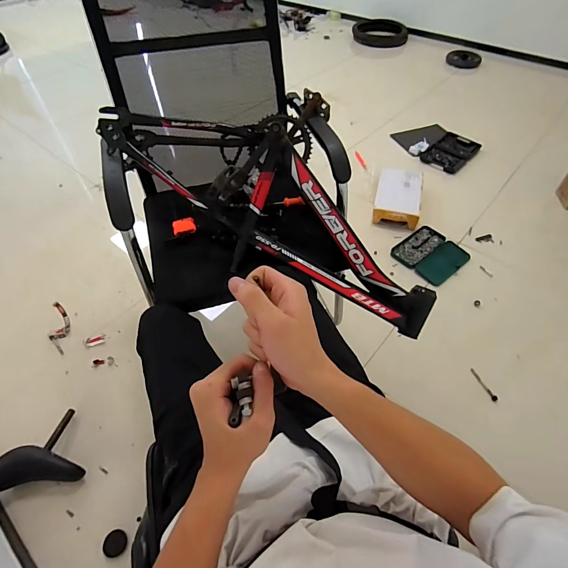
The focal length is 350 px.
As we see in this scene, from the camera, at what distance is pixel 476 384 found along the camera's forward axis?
1.090 m

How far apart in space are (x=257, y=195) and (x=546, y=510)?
0.709m

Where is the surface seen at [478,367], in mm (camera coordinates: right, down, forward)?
(617, 266, 1119)

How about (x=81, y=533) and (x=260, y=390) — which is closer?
(x=260, y=390)

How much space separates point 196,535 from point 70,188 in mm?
1881

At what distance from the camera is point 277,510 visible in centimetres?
37.0

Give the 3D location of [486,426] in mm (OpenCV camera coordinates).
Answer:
(608, 430, 1058)

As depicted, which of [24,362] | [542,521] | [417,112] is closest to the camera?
[542,521]

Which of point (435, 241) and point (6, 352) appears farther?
point (435, 241)

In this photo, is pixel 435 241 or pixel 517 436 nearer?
pixel 517 436

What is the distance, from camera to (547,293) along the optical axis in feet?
4.285

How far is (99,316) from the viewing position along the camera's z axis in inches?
50.05

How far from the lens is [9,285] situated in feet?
4.513

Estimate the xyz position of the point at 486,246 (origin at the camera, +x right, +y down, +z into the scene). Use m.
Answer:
(0.849, -0.158, 1.477)

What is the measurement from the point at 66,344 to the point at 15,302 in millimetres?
310

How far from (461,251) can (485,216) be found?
261 mm

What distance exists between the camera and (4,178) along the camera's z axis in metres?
1.809

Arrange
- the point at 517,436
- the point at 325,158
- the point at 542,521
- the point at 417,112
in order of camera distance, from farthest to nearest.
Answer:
the point at 417,112, the point at 517,436, the point at 325,158, the point at 542,521

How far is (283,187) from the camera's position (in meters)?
0.963

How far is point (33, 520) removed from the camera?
88.5cm

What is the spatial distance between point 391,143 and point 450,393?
1.432 m

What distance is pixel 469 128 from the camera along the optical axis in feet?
6.893

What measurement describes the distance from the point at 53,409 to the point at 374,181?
1.597 metres
